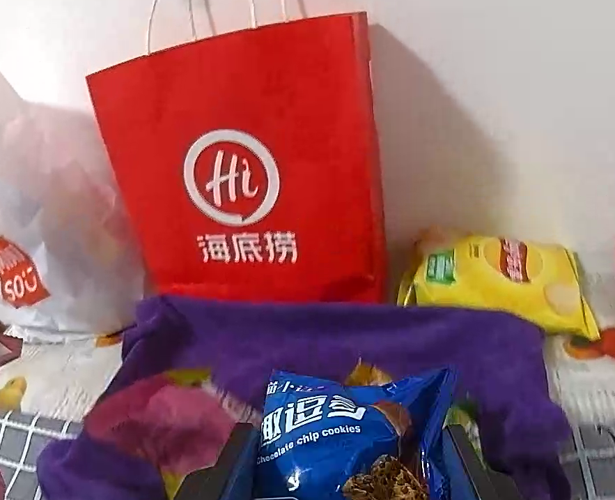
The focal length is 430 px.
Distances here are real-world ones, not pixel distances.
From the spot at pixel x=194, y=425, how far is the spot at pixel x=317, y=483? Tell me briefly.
I get 168 mm.

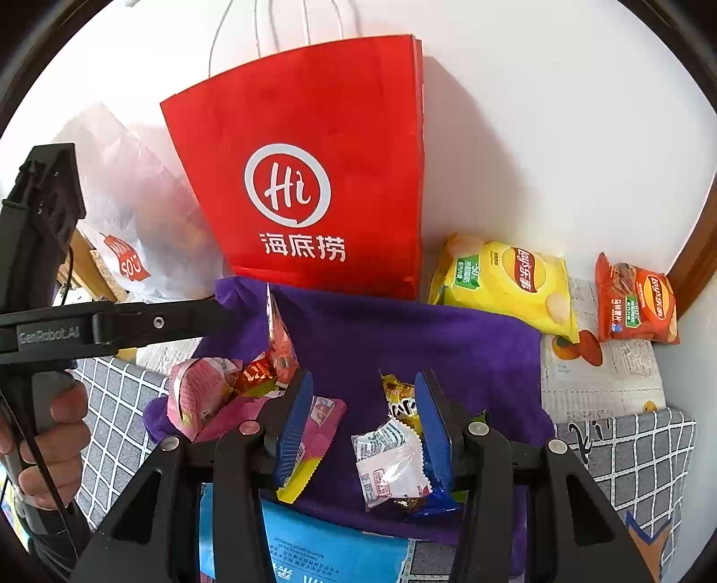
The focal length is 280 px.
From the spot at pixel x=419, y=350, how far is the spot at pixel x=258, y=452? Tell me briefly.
I get 219 mm.

